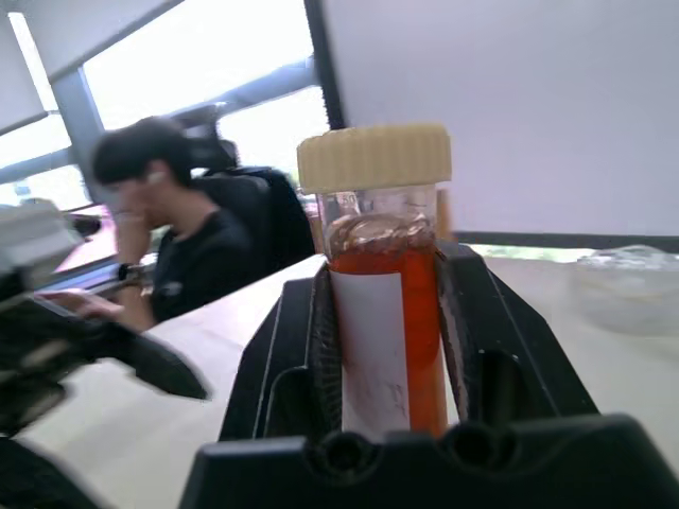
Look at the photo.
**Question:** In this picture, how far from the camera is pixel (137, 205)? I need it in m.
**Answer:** It's 0.930 m away.

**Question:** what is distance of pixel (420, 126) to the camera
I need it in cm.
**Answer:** 7.8 cm or so.

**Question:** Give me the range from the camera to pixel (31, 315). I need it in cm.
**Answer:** Around 19.2 cm.

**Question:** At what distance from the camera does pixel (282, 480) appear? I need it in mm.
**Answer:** Roughly 53 mm from the viewpoint.

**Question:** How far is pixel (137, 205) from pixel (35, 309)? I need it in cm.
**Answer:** The distance is about 80.8 cm.

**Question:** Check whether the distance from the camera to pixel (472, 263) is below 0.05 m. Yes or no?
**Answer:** no

